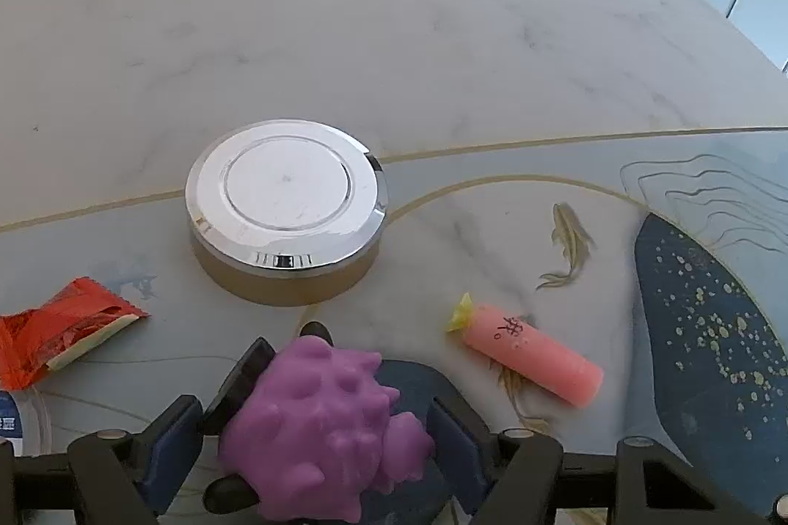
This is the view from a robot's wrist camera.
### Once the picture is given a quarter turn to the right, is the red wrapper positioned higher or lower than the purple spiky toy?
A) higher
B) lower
A)

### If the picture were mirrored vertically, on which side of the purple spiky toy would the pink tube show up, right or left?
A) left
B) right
B)

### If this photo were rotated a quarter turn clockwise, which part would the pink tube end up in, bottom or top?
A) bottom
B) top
A)

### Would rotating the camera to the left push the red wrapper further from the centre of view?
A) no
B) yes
A)

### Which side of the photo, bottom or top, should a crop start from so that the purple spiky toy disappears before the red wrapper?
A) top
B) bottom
B)

